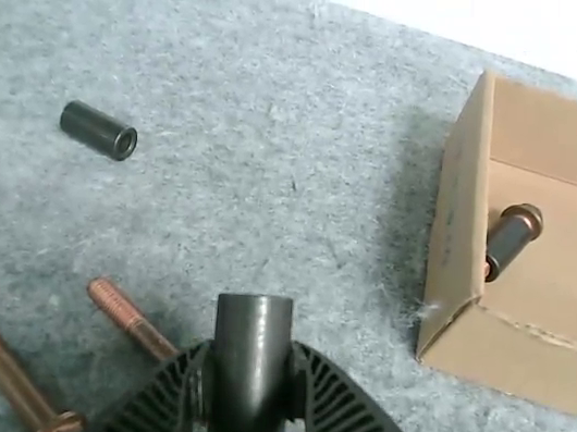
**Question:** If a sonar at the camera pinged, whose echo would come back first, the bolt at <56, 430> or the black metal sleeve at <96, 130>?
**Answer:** The bolt.

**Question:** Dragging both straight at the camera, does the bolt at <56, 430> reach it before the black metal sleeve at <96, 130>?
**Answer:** Yes.

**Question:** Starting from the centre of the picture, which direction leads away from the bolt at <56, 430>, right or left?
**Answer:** Right.

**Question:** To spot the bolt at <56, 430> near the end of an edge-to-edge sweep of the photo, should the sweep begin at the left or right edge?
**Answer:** Right.

